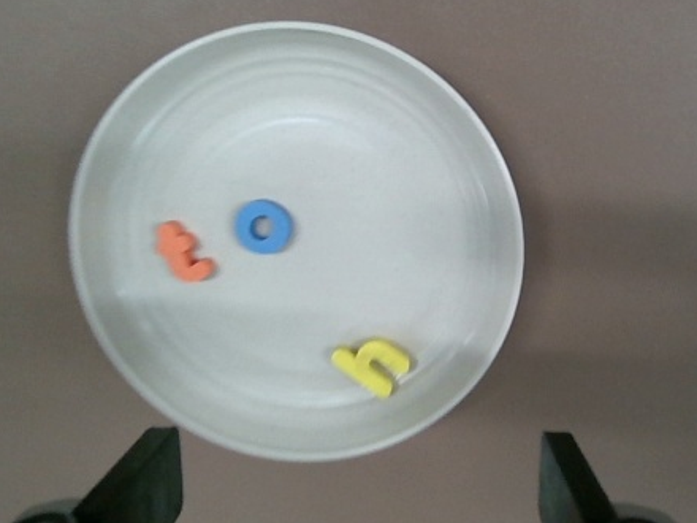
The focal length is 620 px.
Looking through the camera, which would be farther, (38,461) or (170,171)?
(38,461)

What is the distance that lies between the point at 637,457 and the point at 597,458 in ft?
0.067

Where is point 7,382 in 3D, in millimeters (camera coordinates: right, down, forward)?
(-176, 62, 338)

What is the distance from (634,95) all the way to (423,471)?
0.701ft

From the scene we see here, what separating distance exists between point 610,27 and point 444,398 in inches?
7.22

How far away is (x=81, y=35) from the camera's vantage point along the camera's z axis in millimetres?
282

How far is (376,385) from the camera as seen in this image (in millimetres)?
300

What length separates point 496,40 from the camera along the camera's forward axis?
26.0cm

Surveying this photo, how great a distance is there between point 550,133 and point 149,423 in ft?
0.820

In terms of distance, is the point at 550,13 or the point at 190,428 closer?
the point at 550,13

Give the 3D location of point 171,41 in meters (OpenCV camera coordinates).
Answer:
(-0.079, -0.099, 0.278)

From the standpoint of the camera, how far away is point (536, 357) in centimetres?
29.9

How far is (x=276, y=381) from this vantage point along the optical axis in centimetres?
31.2

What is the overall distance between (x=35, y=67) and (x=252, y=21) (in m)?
0.103

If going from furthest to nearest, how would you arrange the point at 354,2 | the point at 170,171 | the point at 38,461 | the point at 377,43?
the point at 38,461
the point at 170,171
the point at 354,2
the point at 377,43

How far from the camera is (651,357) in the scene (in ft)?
0.959

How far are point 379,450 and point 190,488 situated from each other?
0.343 ft

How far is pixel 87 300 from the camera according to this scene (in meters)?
0.289

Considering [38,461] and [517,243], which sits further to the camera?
[38,461]

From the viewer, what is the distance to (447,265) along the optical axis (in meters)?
0.283

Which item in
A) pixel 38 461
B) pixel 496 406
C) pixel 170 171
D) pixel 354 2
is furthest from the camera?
pixel 38 461

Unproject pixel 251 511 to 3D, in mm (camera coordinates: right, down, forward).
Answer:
(-51, 134, 343)

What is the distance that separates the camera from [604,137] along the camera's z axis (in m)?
0.266
